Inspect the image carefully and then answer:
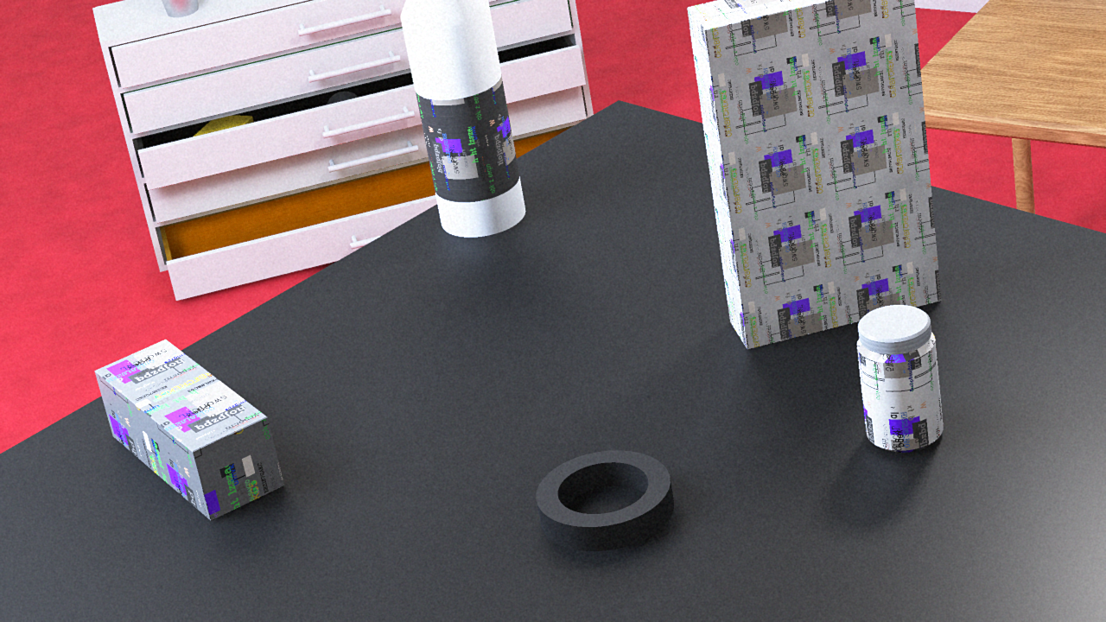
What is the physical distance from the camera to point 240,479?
2169 millimetres

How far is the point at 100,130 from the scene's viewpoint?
16.510ft

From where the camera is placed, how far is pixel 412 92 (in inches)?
170.78

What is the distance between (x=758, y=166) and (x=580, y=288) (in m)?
0.298

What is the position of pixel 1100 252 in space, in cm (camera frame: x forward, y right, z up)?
(233.4, 50.9, 5.4)

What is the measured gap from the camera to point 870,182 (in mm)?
2228

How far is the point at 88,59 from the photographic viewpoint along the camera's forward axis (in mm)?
5379

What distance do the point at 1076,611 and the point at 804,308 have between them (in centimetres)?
48.6

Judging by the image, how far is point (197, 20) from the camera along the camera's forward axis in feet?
13.949

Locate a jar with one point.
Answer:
(899, 378)

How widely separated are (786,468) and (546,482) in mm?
201

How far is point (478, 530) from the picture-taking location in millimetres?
2090

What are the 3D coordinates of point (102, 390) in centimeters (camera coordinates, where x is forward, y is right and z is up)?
(228.6, -41.1, -7.2)

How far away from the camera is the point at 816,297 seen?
89.36 inches

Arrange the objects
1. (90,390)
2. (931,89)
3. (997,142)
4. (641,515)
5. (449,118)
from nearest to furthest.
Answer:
1. (641,515)
2. (449,118)
3. (931,89)
4. (90,390)
5. (997,142)

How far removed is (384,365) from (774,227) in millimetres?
398

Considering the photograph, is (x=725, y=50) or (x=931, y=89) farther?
(x=931, y=89)

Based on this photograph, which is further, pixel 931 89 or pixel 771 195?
pixel 931 89
